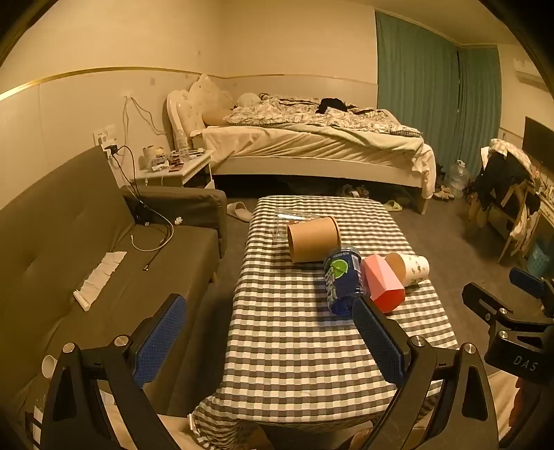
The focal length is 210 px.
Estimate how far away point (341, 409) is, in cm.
19.5
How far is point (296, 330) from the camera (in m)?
0.30
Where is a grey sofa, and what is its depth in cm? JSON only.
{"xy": [87, 263], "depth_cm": 62.5}
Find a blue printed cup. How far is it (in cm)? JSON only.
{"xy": [341, 280], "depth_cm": 30.4}
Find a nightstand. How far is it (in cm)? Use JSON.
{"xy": [177, 170], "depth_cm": 105.6}
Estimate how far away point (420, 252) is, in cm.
115.7
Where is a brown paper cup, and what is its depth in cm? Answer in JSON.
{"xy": [313, 239], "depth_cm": 37.3}
